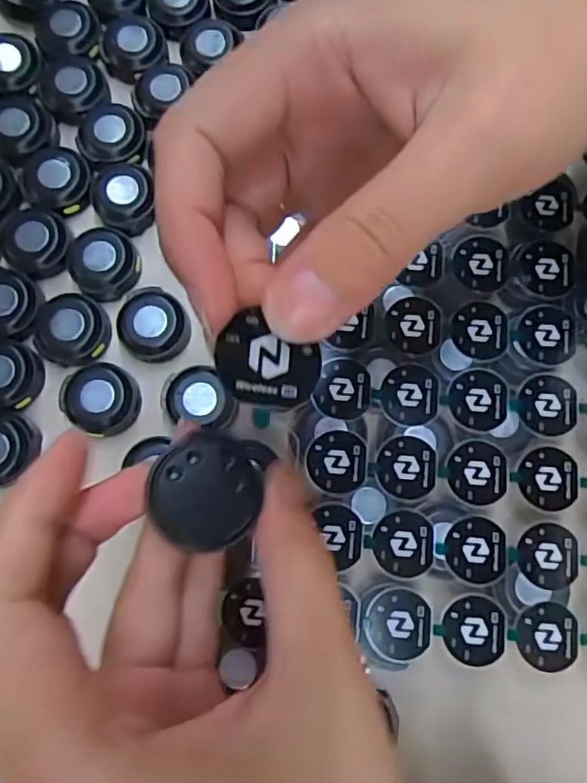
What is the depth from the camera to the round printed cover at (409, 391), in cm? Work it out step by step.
Edge pixels: (409, 365), (409, 426)
Actual span across the view ≈ 2.4 cm
Apparent span = 426 - 365 = 61 px
Focal length ≈ 570 px
Depth = focal length · actual span / apparent span = 570 · 2.4 / 61 = 22.4 cm
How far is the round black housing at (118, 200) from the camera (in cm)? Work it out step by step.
Edge pixels: (128, 163), (128, 236)
Actual span across the view ≈ 3.2 cm
Apparent span = 236 - 163 = 73 px
Depth = focal length · actual span / apparent span = 570 · 3.2 / 73 = 25.0 cm
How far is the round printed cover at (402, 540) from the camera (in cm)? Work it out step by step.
Edge pixels: (402, 509), (402, 578)
Actual span across the view ≈ 2.6 cm
Apparent span = 578 - 509 = 69 px
Depth = focal length · actual span / apparent span = 570 · 2.6 / 69 = 21.5 cm
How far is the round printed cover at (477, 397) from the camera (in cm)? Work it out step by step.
Edge pixels: (477, 369), (477, 432)
Actual span across the view ≈ 2.5 cm
Apparent span = 432 - 369 = 63 px
Depth = focal length · actual span / apparent span = 570 · 2.5 / 63 = 22.6 cm
